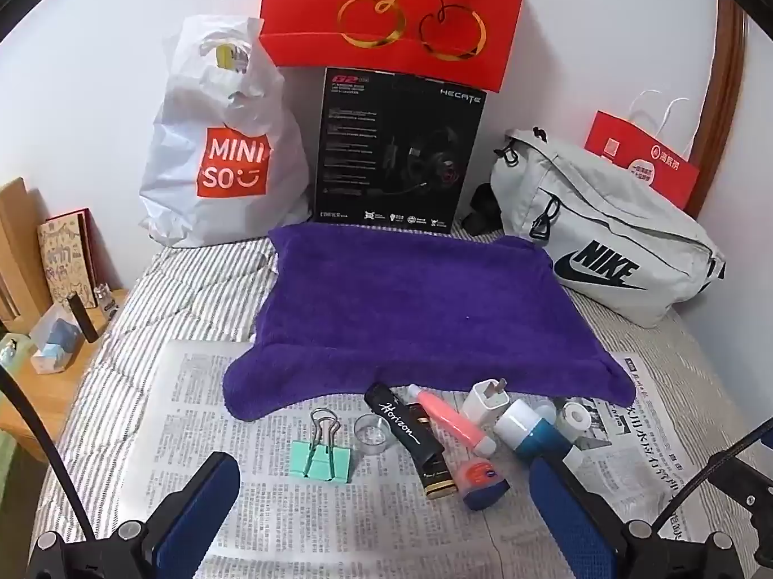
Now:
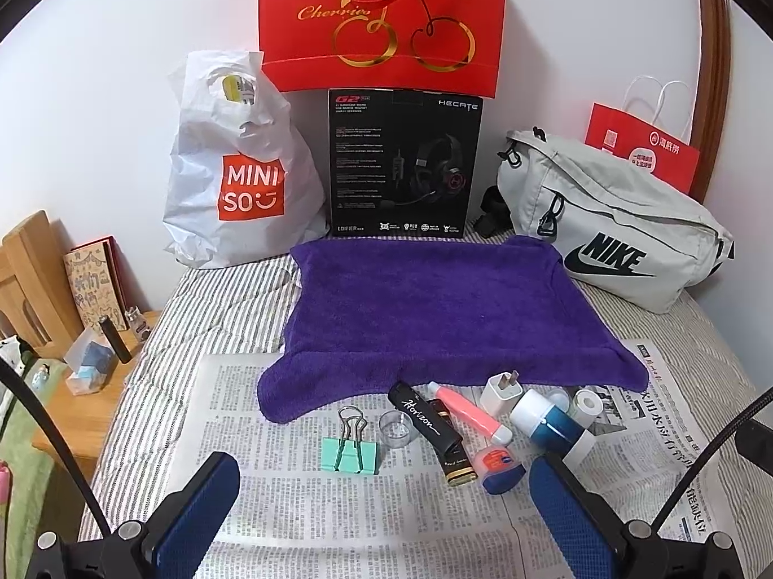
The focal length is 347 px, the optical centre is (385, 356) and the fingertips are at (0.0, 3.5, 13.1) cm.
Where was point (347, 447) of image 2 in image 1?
[318, 452]
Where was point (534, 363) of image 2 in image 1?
[520, 371]
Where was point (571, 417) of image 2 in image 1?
[558, 430]
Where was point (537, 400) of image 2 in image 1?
[524, 411]
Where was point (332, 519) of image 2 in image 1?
[299, 531]
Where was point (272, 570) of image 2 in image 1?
out of view
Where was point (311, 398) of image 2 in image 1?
[280, 395]
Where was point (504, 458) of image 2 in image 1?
[487, 471]
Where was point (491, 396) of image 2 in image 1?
[476, 403]
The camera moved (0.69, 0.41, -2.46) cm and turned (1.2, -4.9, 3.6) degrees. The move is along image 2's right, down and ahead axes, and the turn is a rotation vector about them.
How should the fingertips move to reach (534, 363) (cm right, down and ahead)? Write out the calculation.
Same point in image 1: (520, 371)
Lens distortion: too large to triangulate
Estimated depth ≈ 30.5 cm
Right of the camera ≈ 14.0 cm
Down from the camera ≈ 0.7 cm
From the fingertips = (right, down, depth) − fingertips = (14.0, 0.7, 30.5) − (0.0, 3.5, 13.1) = (14.0, -2.8, 17.4) cm
Between the fingers? no
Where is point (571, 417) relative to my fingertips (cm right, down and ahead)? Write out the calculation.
Same point in image 1: (558, 430)
Lens distortion: too large to triangulate
Estimated depth ≈ 28.2 cm
Right of the camera ≈ 17.1 cm
Down from the camera ≈ 5.6 cm
From the fingertips = (right, down, depth) − fingertips = (17.1, 5.6, 28.2) − (0.0, 3.5, 13.1) = (17.1, 2.1, 15.1) cm
Between the fingers? no
